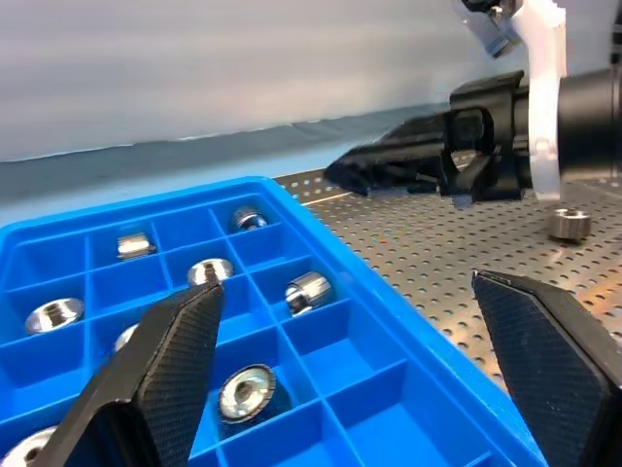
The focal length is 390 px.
Prompt: Give me the depth of pixel (320, 302). I need it in mm. No need to be exact. Write numbers in words.
Response: two hundred fifty-nine millimetres

Prompt: How far back from the lens is pixel (51, 323) (mm)? No need to be exact. Write numbers in words.
Response: two hundred forty-four millimetres

Prompt: I'd like to know the distance between pixel (116, 268) and pixel (590, 252). I need it in mm. No need to be exact. Write numbers in words.
Response: four hundred twenty-three millimetres

Prompt: Could you check which is nearer to the camera, pixel (590, 252) or pixel (116, 268)?
Response: pixel (116, 268)

Prompt: Give me the depth of pixel (373, 232). I need it in mm. No need to be exact. Write numbers in words.
Response: three hundred ninety-four millimetres

Prompt: Using depth, how far is pixel (226, 216) from pixel (51, 323) (mm)? No need to be exact. Write numbers in words.
Response: one hundred sixty-two millimetres

Prompt: For this image, is pixel (226, 216) less than 540 millimetres away from the camera?
Response: yep

Prompt: Find the distance between pixel (568, 275) and the camera. I need it in mm. No need to be exact. Write numbers in words.
Response: three hundred thirty-six millimetres

